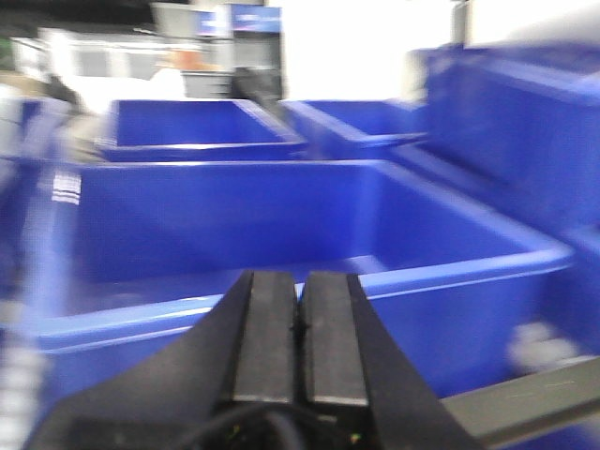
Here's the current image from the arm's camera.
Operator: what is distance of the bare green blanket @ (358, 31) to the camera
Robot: bare green blanket not found
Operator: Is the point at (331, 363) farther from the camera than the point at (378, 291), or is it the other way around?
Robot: the point at (378, 291)
